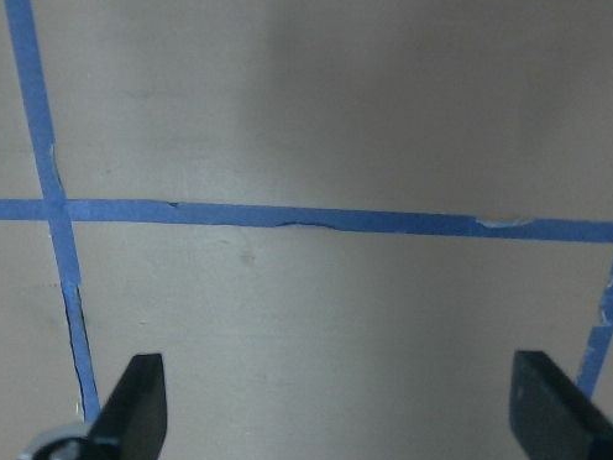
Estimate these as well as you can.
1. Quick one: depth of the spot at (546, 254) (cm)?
about 24.2 centimetres
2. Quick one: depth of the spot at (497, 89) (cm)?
about 21.3 centimetres
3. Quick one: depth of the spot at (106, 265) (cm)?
about 25.5 centimetres
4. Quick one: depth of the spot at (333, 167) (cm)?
about 23.0 centimetres
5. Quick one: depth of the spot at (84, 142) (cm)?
about 23.0 centimetres
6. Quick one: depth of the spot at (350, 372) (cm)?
about 27.5 centimetres
